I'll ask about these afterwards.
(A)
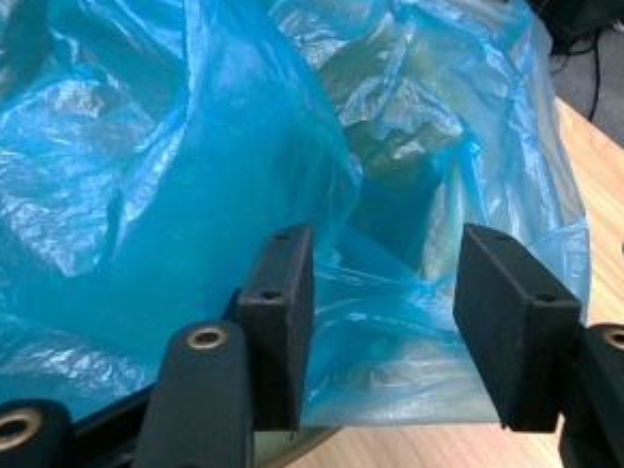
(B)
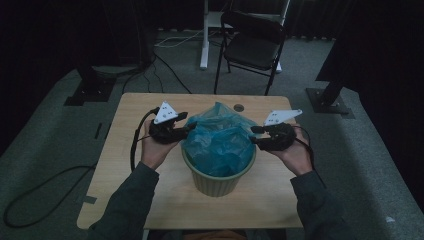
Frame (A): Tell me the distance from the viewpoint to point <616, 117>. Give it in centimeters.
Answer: approximately 139.2 centimetres
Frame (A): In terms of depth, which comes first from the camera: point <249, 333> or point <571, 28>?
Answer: point <249, 333>
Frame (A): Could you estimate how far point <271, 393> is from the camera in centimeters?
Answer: approximately 7.5 centimetres
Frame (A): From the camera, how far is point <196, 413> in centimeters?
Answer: approximately 5.6 centimetres
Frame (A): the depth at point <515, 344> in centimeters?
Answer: approximately 7.3 centimetres
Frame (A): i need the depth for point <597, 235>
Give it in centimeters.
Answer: approximately 37.7 centimetres
